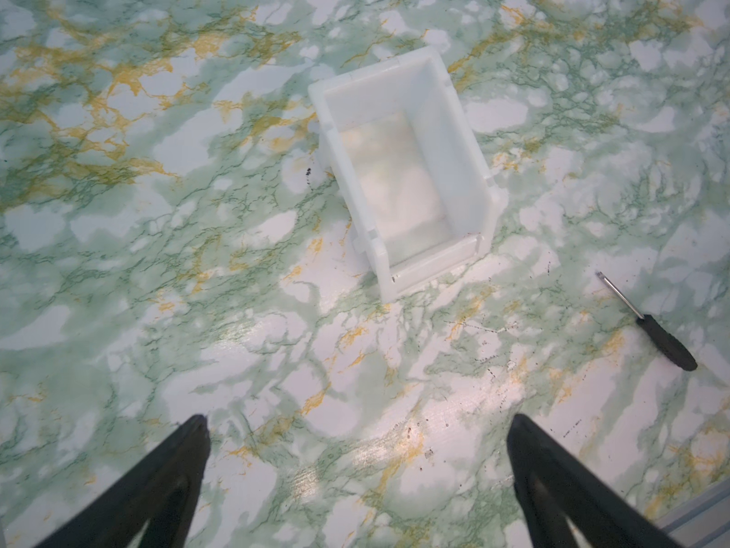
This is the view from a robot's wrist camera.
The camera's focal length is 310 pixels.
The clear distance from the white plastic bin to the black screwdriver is 7 inches.
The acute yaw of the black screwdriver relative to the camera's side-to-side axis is 45°.
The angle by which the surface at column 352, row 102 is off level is 90°.
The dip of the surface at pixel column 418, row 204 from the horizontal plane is 1°.
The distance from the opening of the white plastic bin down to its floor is 3 inches.
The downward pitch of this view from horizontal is 79°.
